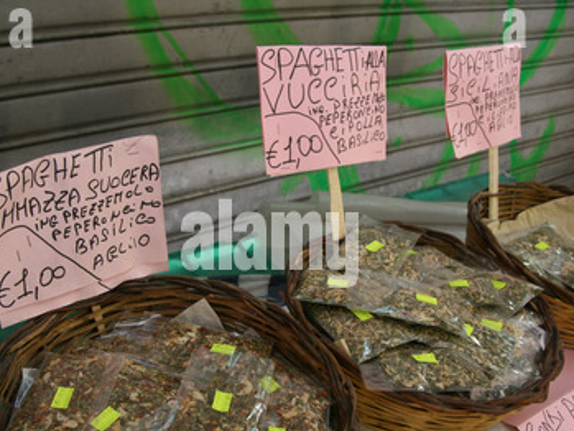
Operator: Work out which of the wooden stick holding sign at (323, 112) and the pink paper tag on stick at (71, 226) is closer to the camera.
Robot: The pink paper tag on stick is nearer the lens.
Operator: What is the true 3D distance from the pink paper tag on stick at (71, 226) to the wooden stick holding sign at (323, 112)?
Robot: Around 30.7 cm, point to point.
